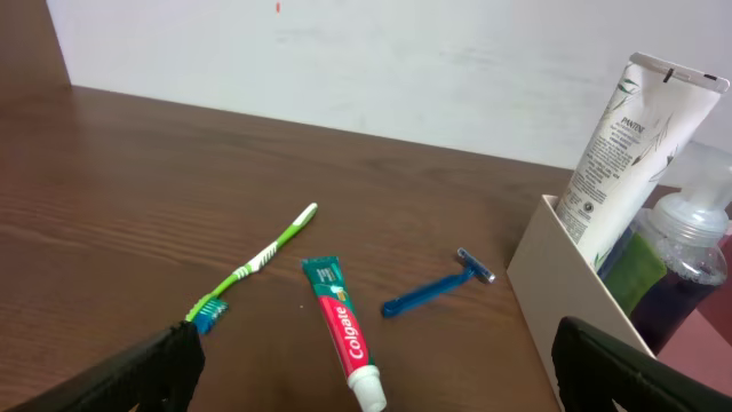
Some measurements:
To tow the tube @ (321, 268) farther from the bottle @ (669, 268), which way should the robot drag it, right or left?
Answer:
Left.
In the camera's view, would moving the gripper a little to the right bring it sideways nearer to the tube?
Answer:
No.
